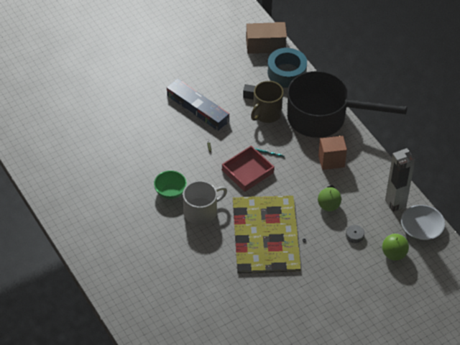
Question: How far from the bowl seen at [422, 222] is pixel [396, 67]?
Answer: 1.72 m

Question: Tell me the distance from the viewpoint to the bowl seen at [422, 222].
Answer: 3.68 m

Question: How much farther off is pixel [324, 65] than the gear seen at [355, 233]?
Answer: 1.68 m

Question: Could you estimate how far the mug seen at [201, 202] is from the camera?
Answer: 3.71 m

